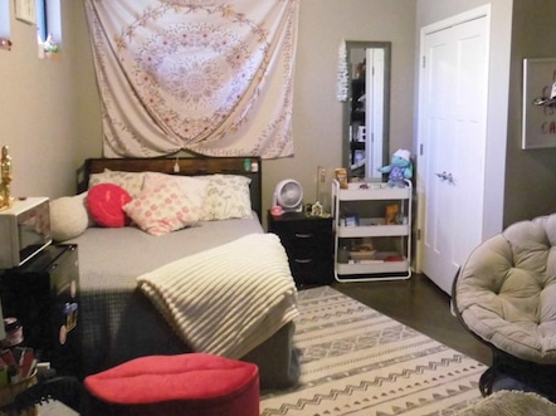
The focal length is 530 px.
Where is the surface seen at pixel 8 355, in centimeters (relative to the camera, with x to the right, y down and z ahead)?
(-73, 40, 151)

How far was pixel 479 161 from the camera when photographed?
3371 mm

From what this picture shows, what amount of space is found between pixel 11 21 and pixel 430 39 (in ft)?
9.46

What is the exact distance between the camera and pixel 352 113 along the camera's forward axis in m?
4.40

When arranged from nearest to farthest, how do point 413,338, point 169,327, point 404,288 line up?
point 169,327 < point 413,338 < point 404,288

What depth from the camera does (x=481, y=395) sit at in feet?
8.45

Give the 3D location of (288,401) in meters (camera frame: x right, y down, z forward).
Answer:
(0.05, 0.92, 2.60)

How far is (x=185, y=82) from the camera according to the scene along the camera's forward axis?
4.13 metres

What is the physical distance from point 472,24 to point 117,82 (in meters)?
2.61

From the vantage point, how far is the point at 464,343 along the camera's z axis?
316 cm

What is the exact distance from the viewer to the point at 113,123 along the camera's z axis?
415 cm

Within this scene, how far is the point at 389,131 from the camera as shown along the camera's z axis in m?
4.46

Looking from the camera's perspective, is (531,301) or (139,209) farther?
(139,209)

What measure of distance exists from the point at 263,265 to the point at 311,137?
198 centimetres

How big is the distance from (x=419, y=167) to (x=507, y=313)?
203 centimetres

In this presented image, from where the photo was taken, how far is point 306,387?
2711 mm

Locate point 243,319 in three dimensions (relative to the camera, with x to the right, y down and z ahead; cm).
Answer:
(-16, 52, 253)

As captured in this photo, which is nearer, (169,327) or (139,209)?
(169,327)

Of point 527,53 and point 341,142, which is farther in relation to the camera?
point 341,142

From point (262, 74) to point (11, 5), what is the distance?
1852 mm

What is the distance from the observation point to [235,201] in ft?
12.8

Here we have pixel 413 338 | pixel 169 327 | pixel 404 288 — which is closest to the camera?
pixel 169 327

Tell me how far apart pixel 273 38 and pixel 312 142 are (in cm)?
90
